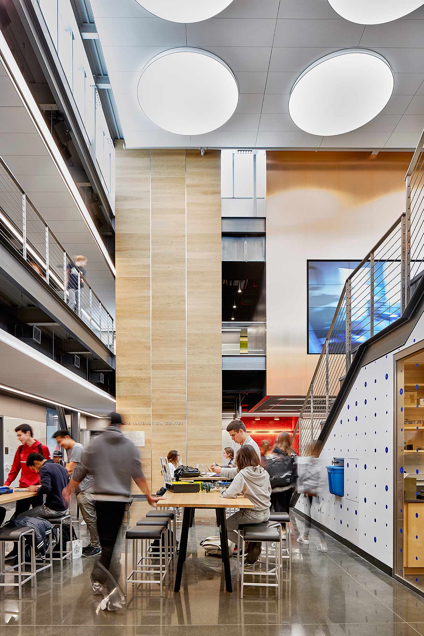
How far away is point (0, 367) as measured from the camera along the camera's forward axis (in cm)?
907

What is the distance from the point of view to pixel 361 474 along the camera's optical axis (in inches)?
246

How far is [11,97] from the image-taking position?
679 cm

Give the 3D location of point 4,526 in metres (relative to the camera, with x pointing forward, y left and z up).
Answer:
(5.39, 2.10, -2.10)

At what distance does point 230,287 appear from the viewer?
54.2 feet

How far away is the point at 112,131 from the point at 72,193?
275 centimetres

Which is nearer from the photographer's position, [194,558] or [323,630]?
[323,630]

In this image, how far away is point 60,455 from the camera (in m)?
7.46

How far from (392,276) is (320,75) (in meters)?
5.57

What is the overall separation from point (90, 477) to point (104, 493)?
8.18ft

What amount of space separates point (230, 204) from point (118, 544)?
8.37 m

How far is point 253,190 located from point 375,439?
8.30 metres

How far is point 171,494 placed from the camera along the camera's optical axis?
528cm

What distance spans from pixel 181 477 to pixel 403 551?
7.97 ft

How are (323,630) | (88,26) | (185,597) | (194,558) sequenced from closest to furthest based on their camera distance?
(323,630)
(185,597)
(194,558)
(88,26)

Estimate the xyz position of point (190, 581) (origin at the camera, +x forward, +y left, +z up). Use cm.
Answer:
(514, 21, -253)

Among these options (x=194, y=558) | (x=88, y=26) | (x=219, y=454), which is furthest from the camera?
(x=219, y=454)

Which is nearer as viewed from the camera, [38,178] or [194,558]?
[194,558]

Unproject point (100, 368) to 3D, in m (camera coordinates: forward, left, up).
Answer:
(16.02, 3.36, -1.51)

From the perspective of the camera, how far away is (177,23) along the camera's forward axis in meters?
7.10

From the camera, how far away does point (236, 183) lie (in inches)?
513

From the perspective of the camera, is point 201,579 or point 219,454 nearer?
point 201,579

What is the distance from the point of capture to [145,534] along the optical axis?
15.5 feet
